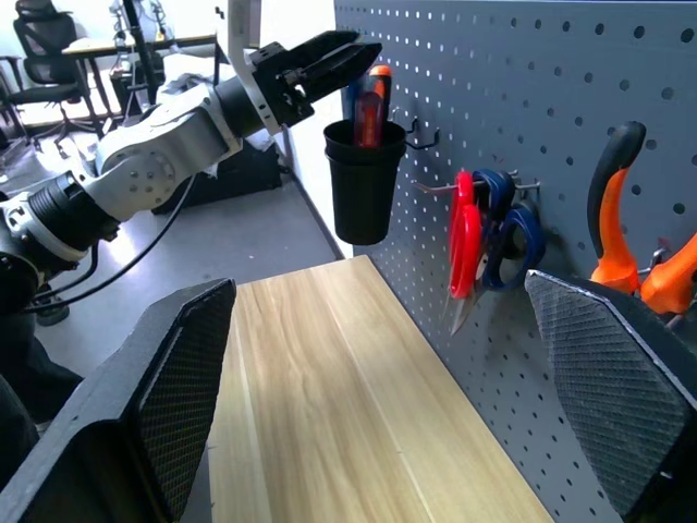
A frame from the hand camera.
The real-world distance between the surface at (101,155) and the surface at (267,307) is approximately 14 inches.
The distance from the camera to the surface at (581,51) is 9 inches.
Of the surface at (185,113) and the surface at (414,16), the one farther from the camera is the surface at (414,16).
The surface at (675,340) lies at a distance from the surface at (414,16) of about 16 inches.
